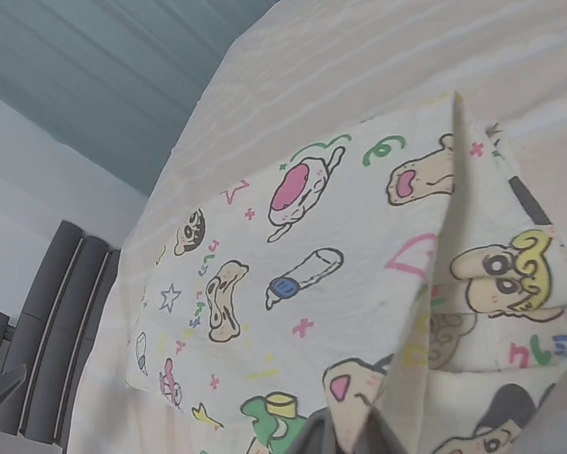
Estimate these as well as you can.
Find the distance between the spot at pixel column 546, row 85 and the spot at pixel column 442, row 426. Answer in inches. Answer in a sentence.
As the crow flies, the spot at pixel column 546, row 85 to the spot at pixel column 442, row 426 is 7.8 inches.
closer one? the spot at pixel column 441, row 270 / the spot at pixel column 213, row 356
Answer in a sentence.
Looking at the spot at pixel column 441, row 270 and the spot at pixel column 213, row 356, what sits nearer the lens is the spot at pixel column 441, row 270.
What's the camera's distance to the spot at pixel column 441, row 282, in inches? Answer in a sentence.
The depth of the spot at pixel column 441, row 282 is 4.6 inches.
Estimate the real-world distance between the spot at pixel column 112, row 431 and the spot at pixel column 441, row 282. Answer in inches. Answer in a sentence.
The distance of the spot at pixel column 112, row 431 from the spot at pixel column 441, row 282 is about 14.6 inches.
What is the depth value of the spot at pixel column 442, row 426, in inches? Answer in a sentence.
In this image, the depth of the spot at pixel column 442, row 426 is roughly 3.4 inches.
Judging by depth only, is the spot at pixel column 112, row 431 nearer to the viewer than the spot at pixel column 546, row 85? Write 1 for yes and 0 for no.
0
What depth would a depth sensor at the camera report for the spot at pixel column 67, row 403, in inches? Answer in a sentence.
The spot at pixel column 67, row 403 is at a depth of 50.8 inches.
